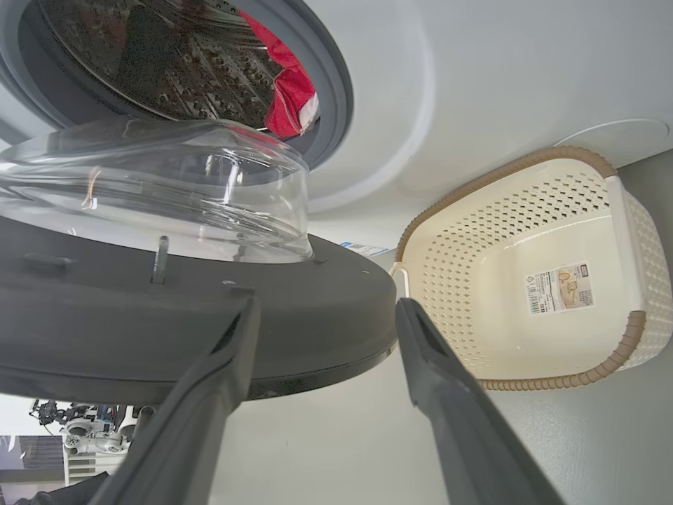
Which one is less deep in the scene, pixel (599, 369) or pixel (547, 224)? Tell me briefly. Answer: I'd say pixel (599, 369).
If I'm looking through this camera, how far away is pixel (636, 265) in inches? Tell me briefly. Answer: Approximately 10.5 inches.
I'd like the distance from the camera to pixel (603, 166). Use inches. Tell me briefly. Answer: Roughly 11.9 inches.
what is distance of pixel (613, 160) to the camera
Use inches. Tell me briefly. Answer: Roughly 14.9 inches from the viewpoint.
